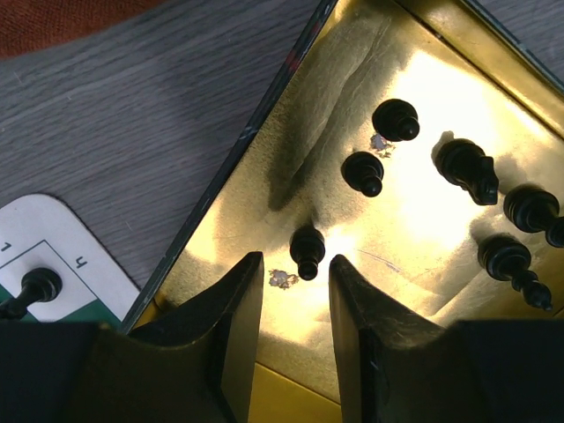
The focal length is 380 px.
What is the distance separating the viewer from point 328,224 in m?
0.17

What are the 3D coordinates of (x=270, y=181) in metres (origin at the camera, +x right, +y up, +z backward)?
(-0.005, 0.013, -0.163)

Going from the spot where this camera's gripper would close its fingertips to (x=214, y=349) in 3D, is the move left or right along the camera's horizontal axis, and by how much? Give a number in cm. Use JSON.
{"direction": "left", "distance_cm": 1.7}

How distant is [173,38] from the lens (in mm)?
147

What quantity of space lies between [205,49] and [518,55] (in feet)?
0.35

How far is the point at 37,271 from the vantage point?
0.19 meters

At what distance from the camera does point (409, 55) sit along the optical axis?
14.0 cm

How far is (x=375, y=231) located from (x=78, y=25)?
140 mm

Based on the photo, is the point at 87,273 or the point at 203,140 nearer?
the point at 203,140

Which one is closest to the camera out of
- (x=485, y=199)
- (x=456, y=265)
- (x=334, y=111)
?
(x=485, y=199)

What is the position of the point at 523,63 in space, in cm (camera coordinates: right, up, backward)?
(6.6, 4.0, -9.9)

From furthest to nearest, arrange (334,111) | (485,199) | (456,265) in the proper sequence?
1. (456,265)
2. (334,111)
3. (485,199)

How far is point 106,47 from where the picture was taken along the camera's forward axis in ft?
0.49

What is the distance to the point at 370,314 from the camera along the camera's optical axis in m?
0.08

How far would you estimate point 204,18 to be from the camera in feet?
0.47

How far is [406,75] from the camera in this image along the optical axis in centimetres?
14.3

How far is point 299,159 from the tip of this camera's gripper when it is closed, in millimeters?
42

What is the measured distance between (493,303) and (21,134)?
0.745 feet

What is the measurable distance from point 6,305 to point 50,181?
0.184 feet

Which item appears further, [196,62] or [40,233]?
[40,233]

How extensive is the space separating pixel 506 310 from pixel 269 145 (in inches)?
5.49

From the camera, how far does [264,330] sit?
193mm

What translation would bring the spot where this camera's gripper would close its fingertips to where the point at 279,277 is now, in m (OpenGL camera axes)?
(-0.005, -0.011, -0.032)

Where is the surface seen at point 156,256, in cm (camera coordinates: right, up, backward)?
(-5.9, -2.1, -18.3)

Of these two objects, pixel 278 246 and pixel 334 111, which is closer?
pixel 334 111

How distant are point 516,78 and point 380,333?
0.374 feet

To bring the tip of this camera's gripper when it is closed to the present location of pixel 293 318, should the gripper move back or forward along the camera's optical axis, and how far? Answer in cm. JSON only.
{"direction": "forward", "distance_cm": 4.1}
